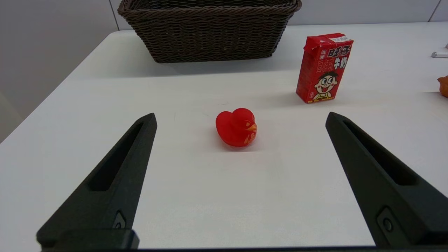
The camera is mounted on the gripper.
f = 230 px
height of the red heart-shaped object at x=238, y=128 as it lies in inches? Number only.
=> 1.5
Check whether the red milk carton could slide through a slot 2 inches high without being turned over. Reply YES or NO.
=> NO
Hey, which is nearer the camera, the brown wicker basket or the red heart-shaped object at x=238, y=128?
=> red heart-shaped object
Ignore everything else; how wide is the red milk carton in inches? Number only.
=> 2.2
